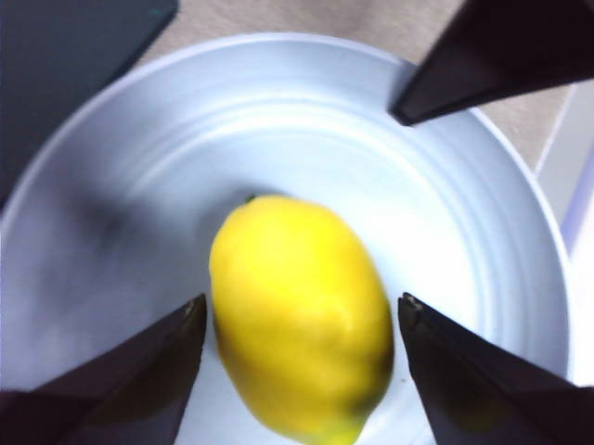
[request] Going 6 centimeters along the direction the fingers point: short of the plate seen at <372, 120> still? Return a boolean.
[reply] true
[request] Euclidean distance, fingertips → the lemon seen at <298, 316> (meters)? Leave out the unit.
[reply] 0.012
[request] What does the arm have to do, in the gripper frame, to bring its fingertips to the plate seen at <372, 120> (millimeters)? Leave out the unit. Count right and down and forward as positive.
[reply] 31, -47, 95
